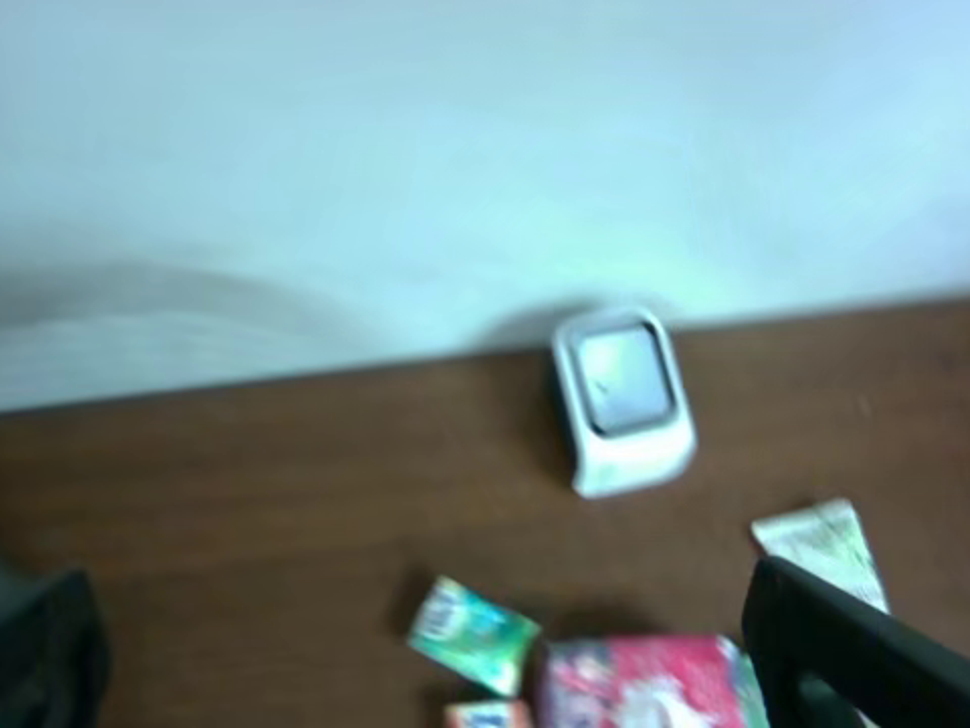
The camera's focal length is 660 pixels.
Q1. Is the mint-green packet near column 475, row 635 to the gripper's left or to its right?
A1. right

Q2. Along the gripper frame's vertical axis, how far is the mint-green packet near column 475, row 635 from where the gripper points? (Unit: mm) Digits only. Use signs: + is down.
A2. 289

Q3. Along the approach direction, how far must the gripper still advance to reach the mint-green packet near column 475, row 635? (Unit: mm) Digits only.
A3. 248

